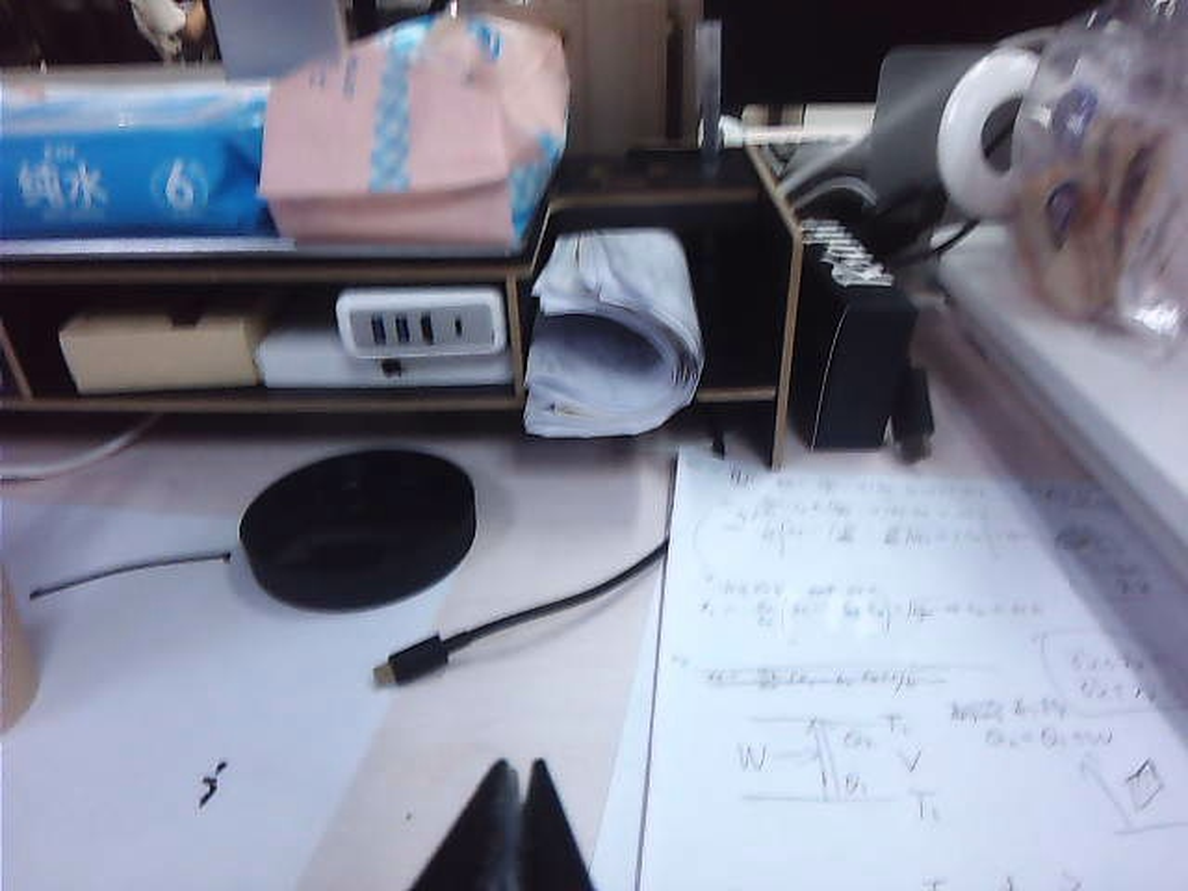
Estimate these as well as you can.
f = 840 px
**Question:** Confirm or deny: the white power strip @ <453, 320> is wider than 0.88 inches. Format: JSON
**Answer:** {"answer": true}

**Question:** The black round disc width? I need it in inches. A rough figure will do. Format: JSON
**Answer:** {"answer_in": 4}

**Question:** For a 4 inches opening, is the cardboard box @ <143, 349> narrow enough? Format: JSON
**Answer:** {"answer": true}

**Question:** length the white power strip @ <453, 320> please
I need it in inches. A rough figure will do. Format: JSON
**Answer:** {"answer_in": 3}

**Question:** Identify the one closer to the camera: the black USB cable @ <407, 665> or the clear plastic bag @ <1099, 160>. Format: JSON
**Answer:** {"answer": "black USB cable"}

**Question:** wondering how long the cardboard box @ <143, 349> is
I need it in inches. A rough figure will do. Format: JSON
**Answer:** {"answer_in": 4}

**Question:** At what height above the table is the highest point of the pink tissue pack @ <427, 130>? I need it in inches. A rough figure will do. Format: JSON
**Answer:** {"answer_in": 8}

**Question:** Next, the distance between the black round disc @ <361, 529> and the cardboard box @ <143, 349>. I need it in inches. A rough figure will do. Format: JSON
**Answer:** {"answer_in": 6}

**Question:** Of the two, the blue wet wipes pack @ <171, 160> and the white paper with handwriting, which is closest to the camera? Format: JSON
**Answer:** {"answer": "white paper with handwriting"}

